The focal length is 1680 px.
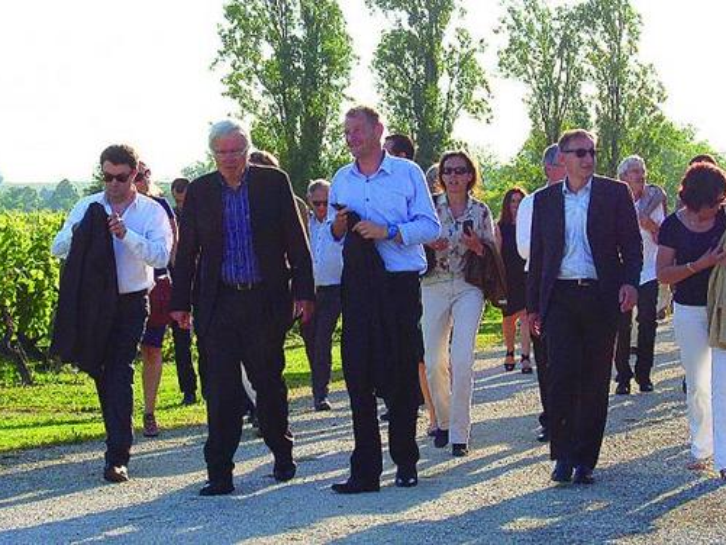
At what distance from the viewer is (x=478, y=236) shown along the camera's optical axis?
11.1 meters

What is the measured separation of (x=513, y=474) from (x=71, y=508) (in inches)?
105

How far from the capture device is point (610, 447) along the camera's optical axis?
11192mm

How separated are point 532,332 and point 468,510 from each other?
205 cm

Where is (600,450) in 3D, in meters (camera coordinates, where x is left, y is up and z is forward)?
(-1.50, -1.12, 10.57)

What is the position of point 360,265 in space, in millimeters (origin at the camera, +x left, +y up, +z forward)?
(16, 37, 9439)

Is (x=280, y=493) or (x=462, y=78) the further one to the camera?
(x=462, y=78)

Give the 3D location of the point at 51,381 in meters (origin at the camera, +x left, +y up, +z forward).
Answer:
(3.39, -1.19, 18.30)

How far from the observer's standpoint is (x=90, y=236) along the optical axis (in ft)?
33.0

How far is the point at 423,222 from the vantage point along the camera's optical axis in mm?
9449

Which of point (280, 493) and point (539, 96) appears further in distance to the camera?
point (539, 96)

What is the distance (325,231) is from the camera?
42.2 ft

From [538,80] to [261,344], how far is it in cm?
3166

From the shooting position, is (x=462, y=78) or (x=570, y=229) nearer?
(x=570, y=229)

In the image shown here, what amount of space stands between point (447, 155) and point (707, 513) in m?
3.60

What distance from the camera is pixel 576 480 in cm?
957

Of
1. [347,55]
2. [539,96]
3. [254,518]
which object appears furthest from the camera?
[539,96]

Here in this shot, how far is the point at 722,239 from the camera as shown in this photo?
1002cm

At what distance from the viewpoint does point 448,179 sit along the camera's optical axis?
11.2 m

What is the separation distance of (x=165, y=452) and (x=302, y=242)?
243cm

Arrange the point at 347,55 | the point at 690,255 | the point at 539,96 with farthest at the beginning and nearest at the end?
the point at 539,96, the point at 347,55, the point at 690,255

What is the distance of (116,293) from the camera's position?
10152mm

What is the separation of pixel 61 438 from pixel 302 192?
64.7ft
